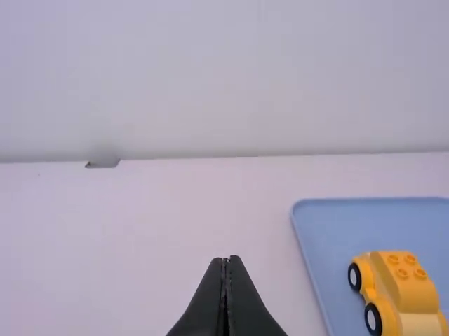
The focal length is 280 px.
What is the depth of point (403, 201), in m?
0.439
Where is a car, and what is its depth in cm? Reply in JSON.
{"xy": [398, 290], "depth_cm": 24.0}
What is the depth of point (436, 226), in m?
0.391
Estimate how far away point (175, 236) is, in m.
0.383
